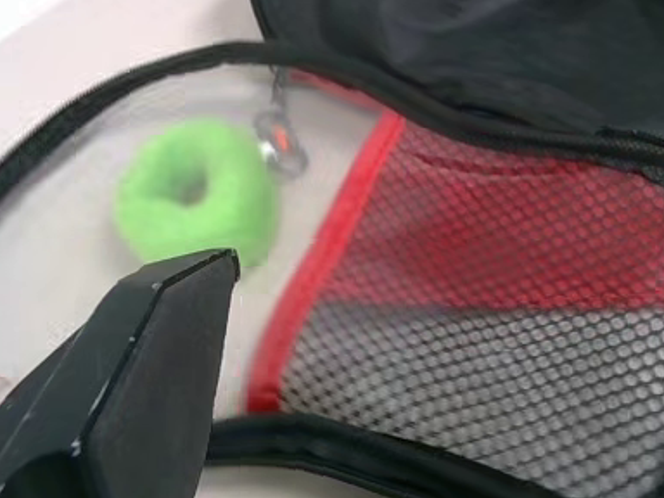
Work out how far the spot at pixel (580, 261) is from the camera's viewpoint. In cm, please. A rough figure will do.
18 cm
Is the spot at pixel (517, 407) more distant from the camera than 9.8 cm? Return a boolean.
true
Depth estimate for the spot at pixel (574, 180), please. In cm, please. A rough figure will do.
20 cm
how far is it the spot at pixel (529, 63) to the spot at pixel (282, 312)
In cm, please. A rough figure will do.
14 cm
